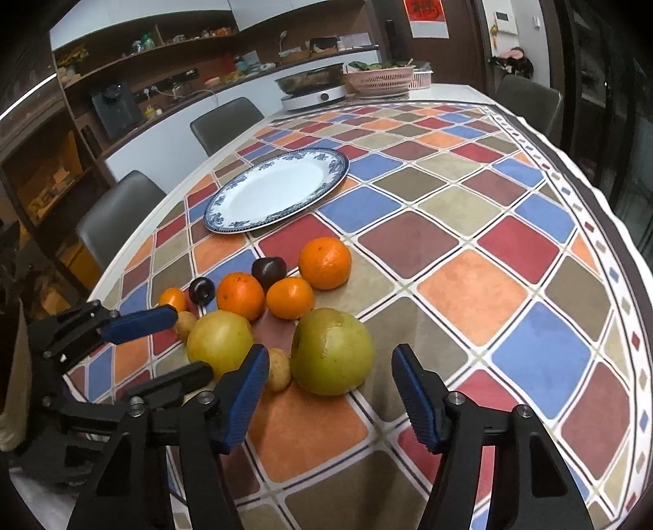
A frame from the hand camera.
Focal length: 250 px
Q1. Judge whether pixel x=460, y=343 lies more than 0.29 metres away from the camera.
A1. No

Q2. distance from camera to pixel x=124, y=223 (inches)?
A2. 26.7 inches

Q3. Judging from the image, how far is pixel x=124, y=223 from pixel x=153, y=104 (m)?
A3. 1.065 metres

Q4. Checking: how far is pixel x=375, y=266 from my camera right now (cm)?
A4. 20.3 centimetres

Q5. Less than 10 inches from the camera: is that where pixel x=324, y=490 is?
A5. Yes

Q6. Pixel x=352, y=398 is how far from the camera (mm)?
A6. 141 millimetres

